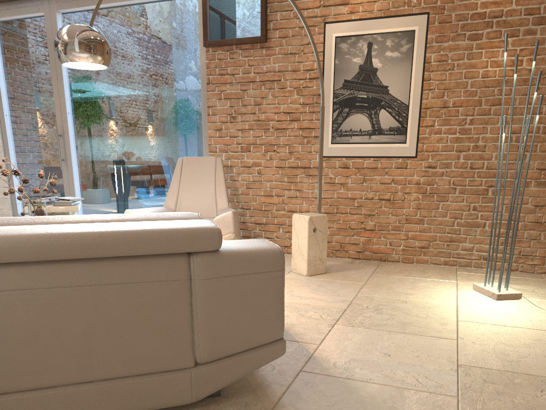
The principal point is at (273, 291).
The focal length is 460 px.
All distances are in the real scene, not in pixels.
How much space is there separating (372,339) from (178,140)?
3608mm

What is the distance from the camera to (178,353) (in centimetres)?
173

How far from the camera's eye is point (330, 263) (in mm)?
4512

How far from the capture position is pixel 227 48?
462 centimetres

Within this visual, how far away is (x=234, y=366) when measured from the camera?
5.98ft

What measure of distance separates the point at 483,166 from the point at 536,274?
107 centimetres

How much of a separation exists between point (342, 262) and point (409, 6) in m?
2.29

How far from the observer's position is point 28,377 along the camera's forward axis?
158cm

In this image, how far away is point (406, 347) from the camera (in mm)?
2487

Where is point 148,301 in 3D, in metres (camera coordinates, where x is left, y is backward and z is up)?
(0.44, -1.64, -0.04)

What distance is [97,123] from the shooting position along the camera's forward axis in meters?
5.49

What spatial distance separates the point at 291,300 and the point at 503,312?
4.64 feet

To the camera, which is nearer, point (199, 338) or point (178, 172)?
point (199, 338)

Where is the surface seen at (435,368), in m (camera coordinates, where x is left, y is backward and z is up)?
(-0.78, -2.24, -0.37)

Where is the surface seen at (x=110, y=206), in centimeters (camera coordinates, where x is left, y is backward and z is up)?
(201, -573, 104)

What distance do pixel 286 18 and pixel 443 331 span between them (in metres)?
3.34

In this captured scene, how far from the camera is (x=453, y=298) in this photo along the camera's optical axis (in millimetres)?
3396

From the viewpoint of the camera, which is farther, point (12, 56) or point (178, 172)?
point (12, 56)

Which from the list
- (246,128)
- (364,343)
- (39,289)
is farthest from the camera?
(246,128)

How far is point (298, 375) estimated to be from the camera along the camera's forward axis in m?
2.18

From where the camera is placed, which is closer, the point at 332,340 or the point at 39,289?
the point at 39,289

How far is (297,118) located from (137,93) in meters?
1.94

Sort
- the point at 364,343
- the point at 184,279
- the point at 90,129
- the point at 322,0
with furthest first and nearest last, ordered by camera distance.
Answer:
1. the point at 90,129
2. the point at 322,0
3. the point at 364,343
4. the point at 184,279
